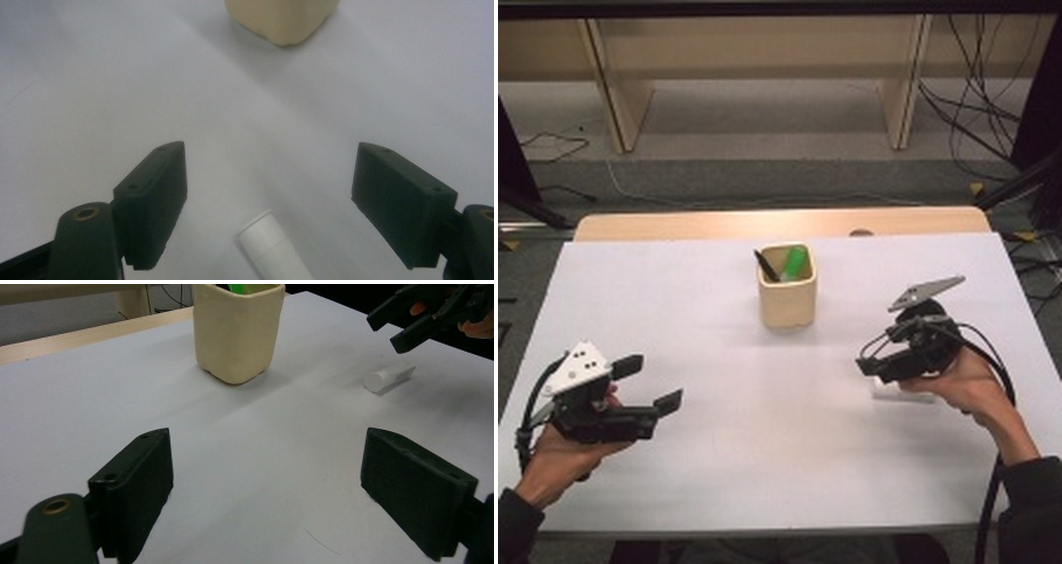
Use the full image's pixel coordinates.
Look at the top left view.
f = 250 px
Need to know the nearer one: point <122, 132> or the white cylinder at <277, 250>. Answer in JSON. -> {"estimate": "white cylinder at <277, 250>"}
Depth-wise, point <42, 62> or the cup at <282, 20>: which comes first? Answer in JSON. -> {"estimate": "cup at <282, 20>"}
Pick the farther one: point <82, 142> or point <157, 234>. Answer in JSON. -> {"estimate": "point <82, 142>"}
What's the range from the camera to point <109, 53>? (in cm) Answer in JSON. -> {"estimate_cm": 23.1}
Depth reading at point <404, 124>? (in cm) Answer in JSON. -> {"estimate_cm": 18.0}
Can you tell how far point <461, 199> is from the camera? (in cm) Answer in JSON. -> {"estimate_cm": 15.6}
